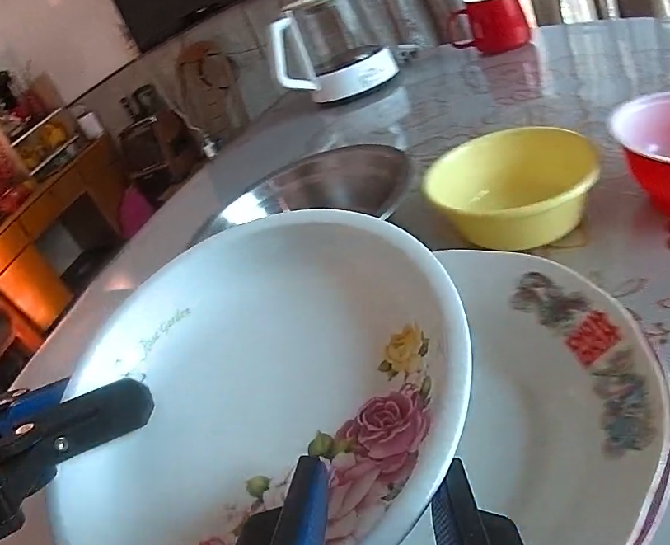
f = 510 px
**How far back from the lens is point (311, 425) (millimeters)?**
155 millimeters.

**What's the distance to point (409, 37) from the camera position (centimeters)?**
182 centimeters.

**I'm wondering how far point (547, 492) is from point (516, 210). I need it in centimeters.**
15 centimeters.

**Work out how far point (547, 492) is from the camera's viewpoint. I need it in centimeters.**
15 centimeters.

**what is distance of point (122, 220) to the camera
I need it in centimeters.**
286 centimeters.

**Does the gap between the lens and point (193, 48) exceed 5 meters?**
No.

